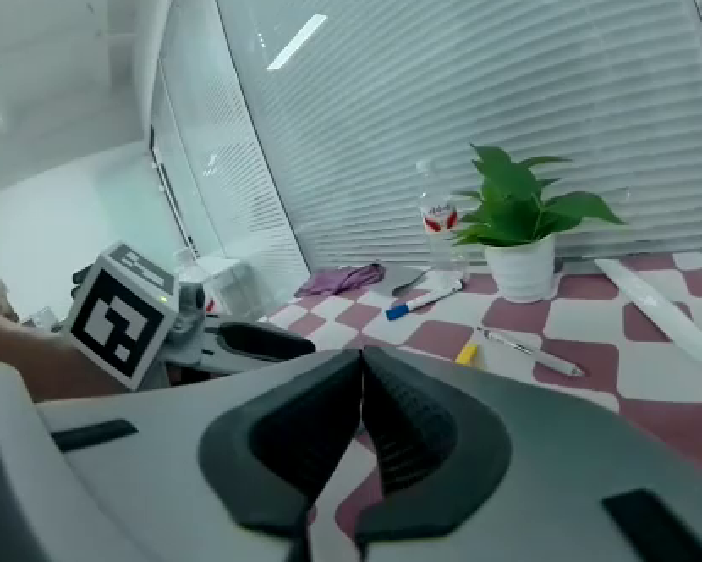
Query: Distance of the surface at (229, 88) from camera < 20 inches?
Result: No.
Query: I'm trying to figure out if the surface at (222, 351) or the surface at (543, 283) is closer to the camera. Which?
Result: The surface at (222, 351), it seems.
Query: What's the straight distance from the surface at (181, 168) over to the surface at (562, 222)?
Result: Straight line: 93.1 inches.
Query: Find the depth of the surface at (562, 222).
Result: Approximately 10.0 inches.
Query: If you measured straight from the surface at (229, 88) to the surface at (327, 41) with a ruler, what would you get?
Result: Just about 22.6 inches.
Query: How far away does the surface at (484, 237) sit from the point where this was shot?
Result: 12.3 inches from the camera.
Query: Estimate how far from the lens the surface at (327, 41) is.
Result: Roughly 17.1 inches.
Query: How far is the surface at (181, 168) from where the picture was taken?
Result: About 68.5 inches from the camera.
